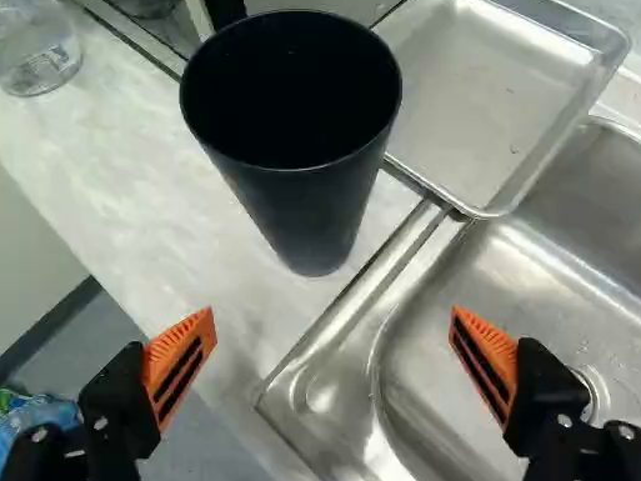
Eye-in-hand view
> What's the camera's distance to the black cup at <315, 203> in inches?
4.9 inches
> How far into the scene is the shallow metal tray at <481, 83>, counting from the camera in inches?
12.9 inches
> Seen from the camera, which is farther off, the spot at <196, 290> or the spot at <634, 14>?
The spot at <634, 14>
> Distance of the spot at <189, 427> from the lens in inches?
33.7 inches
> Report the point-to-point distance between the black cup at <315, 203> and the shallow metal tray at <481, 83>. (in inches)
12.4 inches
